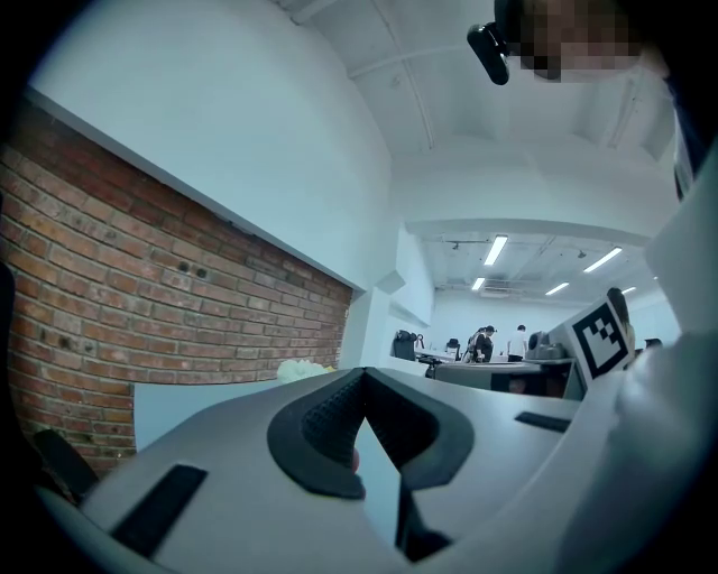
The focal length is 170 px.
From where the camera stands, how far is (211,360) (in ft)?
1.695

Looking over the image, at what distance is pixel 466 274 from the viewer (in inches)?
183.72

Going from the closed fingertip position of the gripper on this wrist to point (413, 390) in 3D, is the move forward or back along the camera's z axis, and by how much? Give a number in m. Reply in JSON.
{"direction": "back", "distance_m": 0.036}

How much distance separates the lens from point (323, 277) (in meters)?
1.125

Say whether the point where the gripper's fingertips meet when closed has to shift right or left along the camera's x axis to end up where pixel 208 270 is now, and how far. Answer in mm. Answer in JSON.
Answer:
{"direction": "left", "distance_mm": 597}

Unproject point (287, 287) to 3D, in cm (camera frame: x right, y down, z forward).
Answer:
(-40.1, 2.0, 87.2)

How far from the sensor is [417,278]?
3.160 m

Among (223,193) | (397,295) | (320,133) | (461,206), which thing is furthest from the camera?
(397,295)

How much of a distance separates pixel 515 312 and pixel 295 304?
21.595 ft

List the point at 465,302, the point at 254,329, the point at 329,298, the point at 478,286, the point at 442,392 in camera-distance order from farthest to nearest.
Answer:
the point at 465,302
the point at 478,286
the point at 329,298
the point at 254,329
the point at 442,392

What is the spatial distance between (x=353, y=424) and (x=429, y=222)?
164.6cm

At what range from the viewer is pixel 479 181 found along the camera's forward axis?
4.226 ft

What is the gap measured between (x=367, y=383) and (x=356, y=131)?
1.648 meters

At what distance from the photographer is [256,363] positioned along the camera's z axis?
2.298ft

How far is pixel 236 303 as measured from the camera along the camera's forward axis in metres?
0.626

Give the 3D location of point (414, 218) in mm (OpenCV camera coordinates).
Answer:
(490, -616, 1488)

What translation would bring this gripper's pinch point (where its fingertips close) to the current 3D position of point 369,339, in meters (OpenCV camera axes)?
(0.055, 0.399, 1.231)

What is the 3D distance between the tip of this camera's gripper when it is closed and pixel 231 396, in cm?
76.0

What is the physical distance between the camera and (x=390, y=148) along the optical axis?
1.725 meters

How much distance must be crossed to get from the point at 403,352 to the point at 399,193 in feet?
7.550

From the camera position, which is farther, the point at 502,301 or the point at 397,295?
the point at 502,301

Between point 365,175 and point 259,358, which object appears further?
point 365,175

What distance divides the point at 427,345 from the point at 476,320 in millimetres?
1834

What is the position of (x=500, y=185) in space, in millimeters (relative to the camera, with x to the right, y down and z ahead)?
(1290, -916, 1180)

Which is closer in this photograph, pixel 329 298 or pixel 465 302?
pixel 329 298

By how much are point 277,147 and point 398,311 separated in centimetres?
243.7

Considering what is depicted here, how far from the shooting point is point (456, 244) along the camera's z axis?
3219 mm
